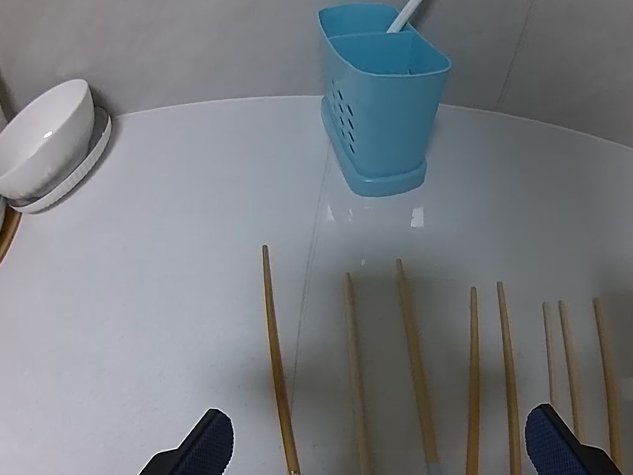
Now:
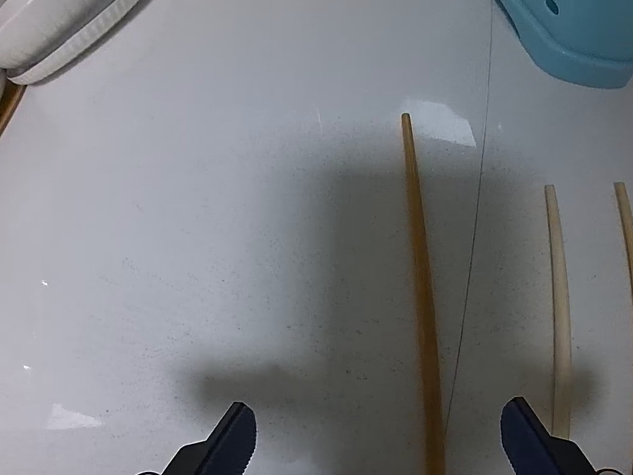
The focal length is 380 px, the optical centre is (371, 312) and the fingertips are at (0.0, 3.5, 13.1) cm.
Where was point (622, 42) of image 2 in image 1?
[405, 158]
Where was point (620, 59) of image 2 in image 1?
[409, 169]
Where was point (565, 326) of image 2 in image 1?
[356, 352]
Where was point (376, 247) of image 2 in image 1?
[250, 322]
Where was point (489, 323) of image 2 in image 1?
[312, 354]
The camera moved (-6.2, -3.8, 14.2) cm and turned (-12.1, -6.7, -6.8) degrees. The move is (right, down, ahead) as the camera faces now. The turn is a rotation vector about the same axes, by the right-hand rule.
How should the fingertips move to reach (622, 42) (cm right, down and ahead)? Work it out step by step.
Match in image 1: (405, 158)
Lens distortion: too large to triangulate
Depth: about 14.7 cm
Right of the camera: about 15.3 cm
Down from the camera: about -16.4 cm
Offset = (right, down, depth) - fingertips = (15.3, -16.4, 14.7) - (0.0, 3.5, 13.1) = (15.3, -19.9, 1.6) cm
Between the fingers? no
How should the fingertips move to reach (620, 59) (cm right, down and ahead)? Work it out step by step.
Match in image 1: (409, 169)
Lens distortion: too large to triangulate
Depth: about 15.9 cm
Right of the camera: about 15.7 cm
Down from the camera: about -15.9 cm
Offset = (right, down, depth) - fingertips = (15.7, -15.9, 15.9) - (0.0, 3.5, 13.1) = (15.7, -19.4, 2.8) cm
Between the fingers? no
